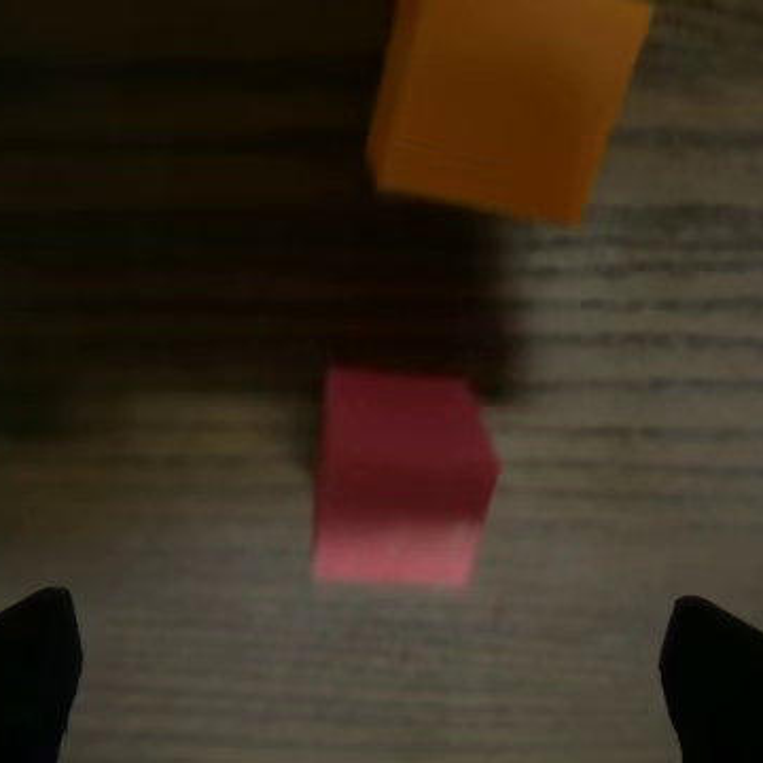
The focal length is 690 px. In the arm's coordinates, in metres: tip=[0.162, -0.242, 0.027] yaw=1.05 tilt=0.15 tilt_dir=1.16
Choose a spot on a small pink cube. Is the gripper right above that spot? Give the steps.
Small pink cube: at (405, 477)
Going straight down, the gripper lands at: (357, 582)
Gap right in the image ~ 0.007 m
Gap up in the image ~ 0.019 m
Image right, in the arm's axes = (cos(yaw), sin(yaw)) = (cos(1.05), sin(1.05)) = (0.498, 0.867)
Image up, in the arm's axes = (-sin(yaw), cos(yaw)) = (-0.867, 0.498)
Move = gap right * image right + gap up * image up = 0.007 * (0.498, 0.867) + 0.019 * (-0.867, 0.498) = (-0.013, 0.016) m
Goal = tip + move = (0.162, -0.242) + (-0.013, 0.016) = (0.149, -0.226) m
Distance to move = sqrt((-0.013)**2 + 0.016**2) = 0.021 m
Lined up (within 0.02 m)? 0.021 >= 0.02, so no
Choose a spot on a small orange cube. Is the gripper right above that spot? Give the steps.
Small orange cube: at (505, 96)
Going straight down, the gripper lands at: (357, 582)
Gap right in the image ~ 0.018 m
Gap up in the image ~ 0.069 m
Image right, in the arm's axes = (cos(yaw), sin(yaw)) = (cos(1.05), sin(1.05)) = (0.498, 0.867)
Image up, in the arm's axes = (-sin(yaw), cos(yaw)) = (-0.867, 0.498)
Move = gap right * image right + gap up * image up = 0.018 * (0.498, 0.867) + 0.069 * (-0.867, 0.498) = (-0.051, 0.050) m
Goal = tip + move = (0.162, -0.242) + (-0.051, 0.050) = (0.111, -0.192) m
Distance to move = sqrt((-0.051)**2 + 0.050**2) = 0.071 m
Lined up (within 0.02 m)? 0.071 >= 0.02, so no
